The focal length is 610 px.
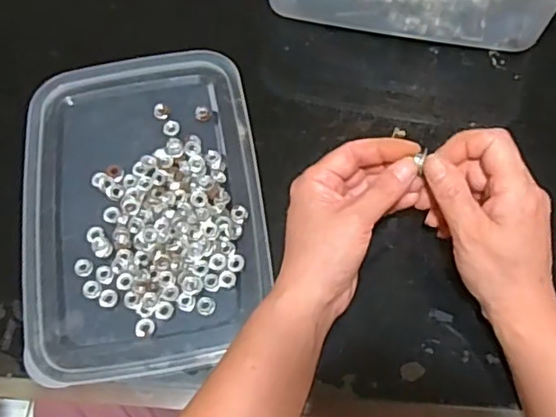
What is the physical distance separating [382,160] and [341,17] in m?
0.164

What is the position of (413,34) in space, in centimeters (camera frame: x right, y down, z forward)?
(10.6, -13.7, 48.1)

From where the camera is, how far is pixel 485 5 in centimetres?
47.5

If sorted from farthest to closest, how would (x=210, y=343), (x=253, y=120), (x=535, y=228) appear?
(x=253, y=120), (x=210, y=343), (x=535, y=228)

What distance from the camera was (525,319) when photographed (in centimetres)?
34.8

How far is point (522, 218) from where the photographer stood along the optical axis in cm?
34.6

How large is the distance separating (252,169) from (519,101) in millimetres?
207

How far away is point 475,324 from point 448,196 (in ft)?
0.308

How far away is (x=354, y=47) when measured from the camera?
486 mm

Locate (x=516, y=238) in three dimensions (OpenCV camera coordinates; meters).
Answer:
(0.134, 0.017, 0.345)

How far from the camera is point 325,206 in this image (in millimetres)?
369

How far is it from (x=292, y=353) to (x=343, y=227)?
8.0cm

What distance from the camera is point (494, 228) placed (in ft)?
1.145

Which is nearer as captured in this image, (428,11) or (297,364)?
(297,364)

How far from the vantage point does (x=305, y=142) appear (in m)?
0.457

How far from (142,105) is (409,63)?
0.695 ft

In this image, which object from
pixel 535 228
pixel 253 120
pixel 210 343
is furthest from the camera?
pixel 253 120

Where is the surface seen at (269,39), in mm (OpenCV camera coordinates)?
(-7, -137, 493)

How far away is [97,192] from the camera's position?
441mm

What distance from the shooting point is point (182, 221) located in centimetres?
42.3

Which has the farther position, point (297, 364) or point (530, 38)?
point (530, 38)

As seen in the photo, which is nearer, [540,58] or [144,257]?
[144,257]

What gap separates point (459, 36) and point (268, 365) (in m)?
0.299
